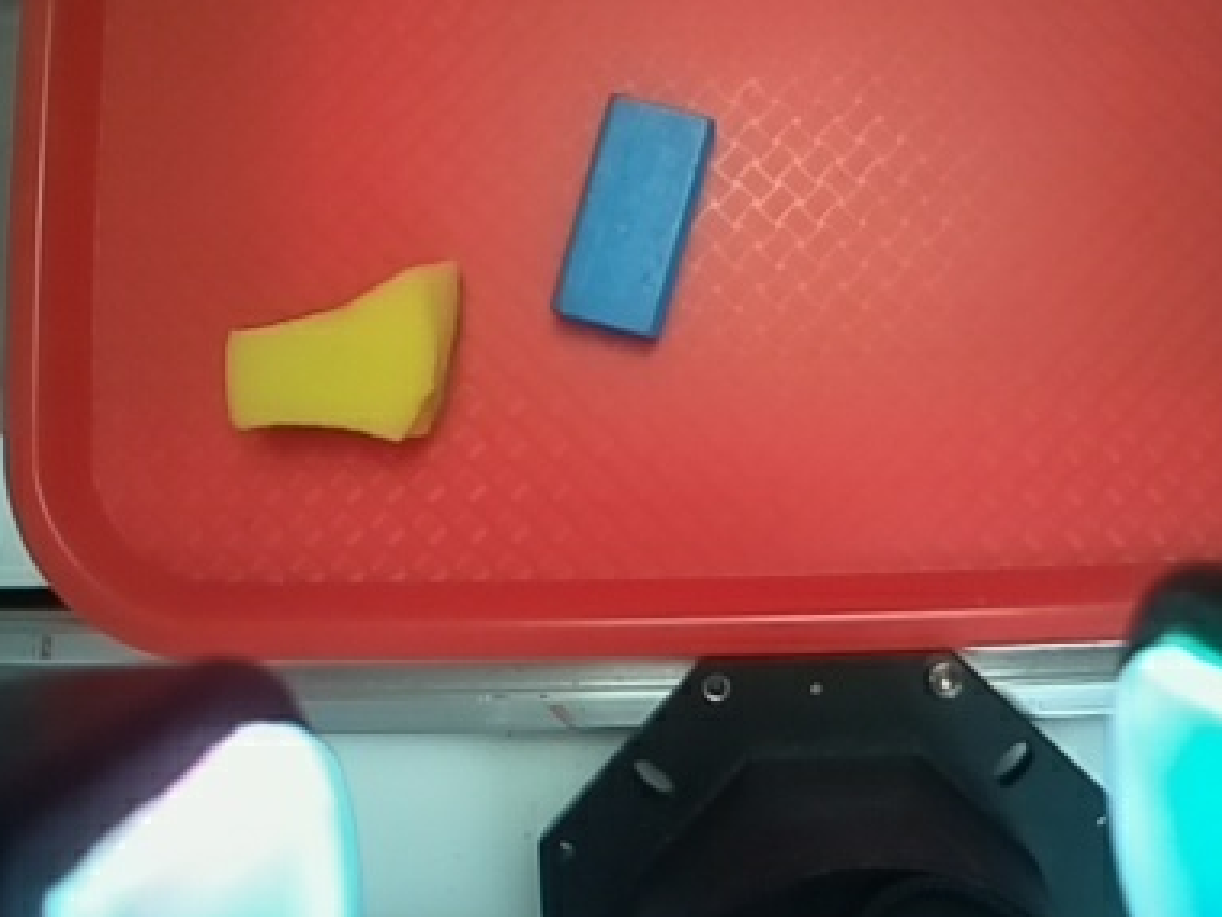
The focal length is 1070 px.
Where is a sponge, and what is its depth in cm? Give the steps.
Pixel: (348, 361)
Endpoints: (226, 352), (451, 352)
Size in pixels = 451 - 226 = 225 px
True size: about 5.7 cm
Depth = focal length * true size / size in pixels = 1070 * 5.7 / 225 = 27.1 cm
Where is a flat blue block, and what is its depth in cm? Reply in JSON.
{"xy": [635, 217], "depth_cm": 28.0}
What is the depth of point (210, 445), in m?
0.29
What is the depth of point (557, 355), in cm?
29.4
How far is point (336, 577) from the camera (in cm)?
28.9
